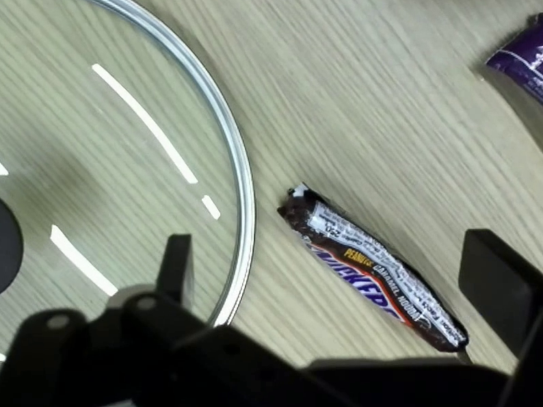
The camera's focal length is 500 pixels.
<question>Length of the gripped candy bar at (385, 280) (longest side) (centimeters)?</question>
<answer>12.6</answer>
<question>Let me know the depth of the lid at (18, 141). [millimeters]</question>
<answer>286</answer>
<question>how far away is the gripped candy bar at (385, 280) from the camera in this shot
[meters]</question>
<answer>0.273</answer>
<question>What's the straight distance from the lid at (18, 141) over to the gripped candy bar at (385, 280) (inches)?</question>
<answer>8.7</answer>
